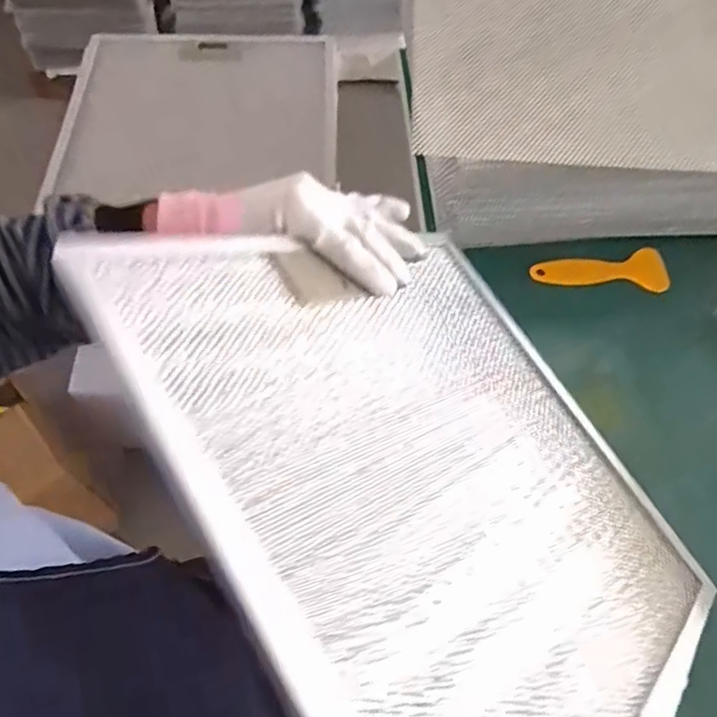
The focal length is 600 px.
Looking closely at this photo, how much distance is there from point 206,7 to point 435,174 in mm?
1451

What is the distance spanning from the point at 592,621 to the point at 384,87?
175.4cm

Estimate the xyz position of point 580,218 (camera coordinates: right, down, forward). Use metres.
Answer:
(0.203, -0.128, 0.550)

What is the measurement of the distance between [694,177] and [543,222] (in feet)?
0.403

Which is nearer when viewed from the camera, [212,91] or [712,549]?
[712,549]

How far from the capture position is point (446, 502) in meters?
0.512

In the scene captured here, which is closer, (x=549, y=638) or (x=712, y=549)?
(x=549, y=638)

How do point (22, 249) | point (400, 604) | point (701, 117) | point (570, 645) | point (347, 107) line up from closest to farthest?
point (22, 249)
point (570, 645)
point (400, 604)
point (701, 117)
point (347, 107)

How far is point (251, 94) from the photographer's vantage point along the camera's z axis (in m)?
0.879

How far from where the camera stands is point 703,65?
0.553 metres

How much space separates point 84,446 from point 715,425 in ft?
3.037

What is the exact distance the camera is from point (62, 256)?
0.281m

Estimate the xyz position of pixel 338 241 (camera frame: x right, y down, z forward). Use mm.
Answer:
(-12, -72, 373)

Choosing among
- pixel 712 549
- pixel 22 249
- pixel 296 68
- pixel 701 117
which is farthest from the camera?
pixel 296 68

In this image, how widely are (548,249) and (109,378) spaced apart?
71.7 cm

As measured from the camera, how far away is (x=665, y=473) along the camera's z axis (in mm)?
721

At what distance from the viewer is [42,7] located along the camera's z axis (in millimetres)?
1464

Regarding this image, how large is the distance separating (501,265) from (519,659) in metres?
0.354

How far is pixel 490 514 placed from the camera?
19.76 inches

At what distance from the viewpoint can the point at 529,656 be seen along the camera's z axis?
456 mm

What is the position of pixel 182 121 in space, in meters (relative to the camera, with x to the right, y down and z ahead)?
(-0.270, -0.363, 0.923)

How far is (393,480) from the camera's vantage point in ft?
1.723

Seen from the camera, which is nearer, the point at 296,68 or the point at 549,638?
the point at 549,638
